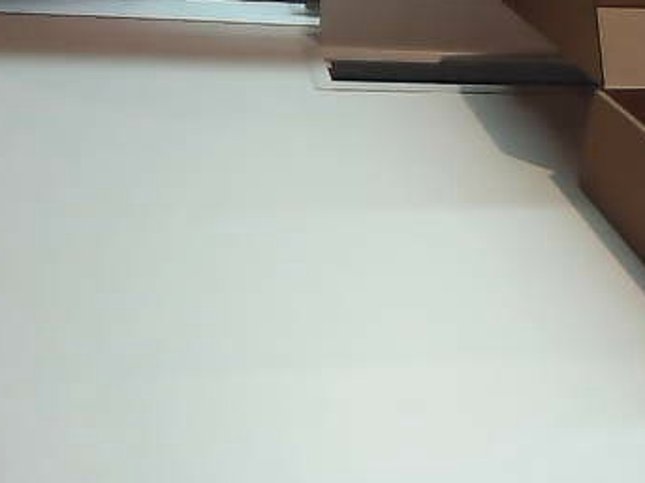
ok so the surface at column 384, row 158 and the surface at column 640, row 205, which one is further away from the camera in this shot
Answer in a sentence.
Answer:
For the surface at column 384, row 158 versus the surface at column 640, row 205, the deeper object is the surface at column 384, row 158.
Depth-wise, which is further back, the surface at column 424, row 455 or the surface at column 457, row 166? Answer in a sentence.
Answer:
Between the surface at column 424, row 455 and the surface at column 457, row 166, the one lying at greater depth is the surface at column 457, row 166.
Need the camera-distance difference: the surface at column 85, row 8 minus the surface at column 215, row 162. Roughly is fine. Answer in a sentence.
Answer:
The depth of the surface at column 85, row 8 exceeds that of the surface at column 215, row 162 by 23 centimetres.
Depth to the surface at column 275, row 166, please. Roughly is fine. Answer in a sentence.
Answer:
From the lens, the surface at column 275, row 166 is about 52 centimetres away.
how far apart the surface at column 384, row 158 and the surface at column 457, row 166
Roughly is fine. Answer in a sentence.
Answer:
The direct distance between the surface at column 384, row 158 and the surface at column 457, row 166 works out to 5 centimetres.
